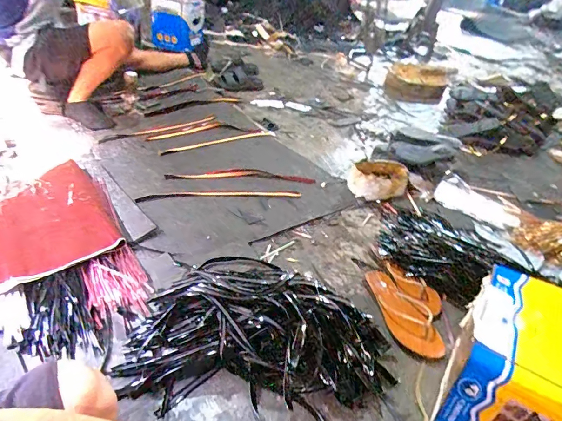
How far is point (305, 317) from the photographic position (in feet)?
2.167

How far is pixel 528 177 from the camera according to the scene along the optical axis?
1.524 m

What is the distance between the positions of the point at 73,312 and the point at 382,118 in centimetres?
158.0

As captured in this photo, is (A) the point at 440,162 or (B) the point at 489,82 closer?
(A) the point at 440,162

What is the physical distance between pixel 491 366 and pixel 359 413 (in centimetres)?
22.9

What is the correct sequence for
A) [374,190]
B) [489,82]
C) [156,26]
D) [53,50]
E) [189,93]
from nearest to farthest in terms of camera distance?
[374,190] → [53,50] → [189,93] → [156,26] → [489,82]

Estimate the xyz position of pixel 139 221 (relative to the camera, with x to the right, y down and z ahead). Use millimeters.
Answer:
(-386, 31, 972)

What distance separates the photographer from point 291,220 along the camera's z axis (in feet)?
3.535

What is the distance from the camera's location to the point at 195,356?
634mm

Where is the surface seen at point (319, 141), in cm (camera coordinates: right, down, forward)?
(16.4, -29.5, 156.7)

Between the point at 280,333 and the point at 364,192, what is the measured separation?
69.3cm

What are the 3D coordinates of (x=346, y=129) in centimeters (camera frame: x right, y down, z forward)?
(29.6, -36.8, 168.1)

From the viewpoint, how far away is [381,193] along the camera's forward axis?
1.228 meters

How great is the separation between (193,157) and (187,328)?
84.2cm

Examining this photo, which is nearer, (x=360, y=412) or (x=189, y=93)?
(x=360, y=412)

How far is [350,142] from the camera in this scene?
157.3cm

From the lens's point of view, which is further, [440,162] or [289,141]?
[289,141]

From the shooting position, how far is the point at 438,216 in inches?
45.59

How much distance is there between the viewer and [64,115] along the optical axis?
1.469 meters

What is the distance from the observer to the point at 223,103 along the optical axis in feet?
5.902

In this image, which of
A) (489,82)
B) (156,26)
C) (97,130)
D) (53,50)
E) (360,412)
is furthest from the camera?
(489,82)

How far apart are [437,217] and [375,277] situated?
0.355m

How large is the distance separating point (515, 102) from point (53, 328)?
2.075 m
